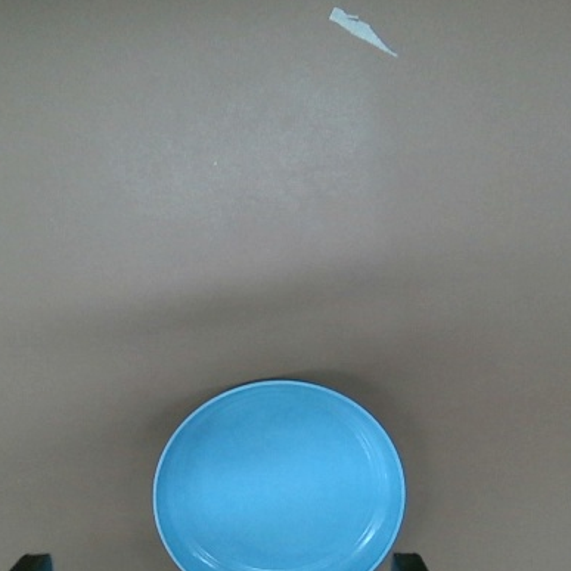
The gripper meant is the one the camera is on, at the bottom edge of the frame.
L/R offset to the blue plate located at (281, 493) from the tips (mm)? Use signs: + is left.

-27

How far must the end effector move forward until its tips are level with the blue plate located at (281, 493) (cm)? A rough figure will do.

30

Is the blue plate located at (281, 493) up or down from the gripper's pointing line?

down

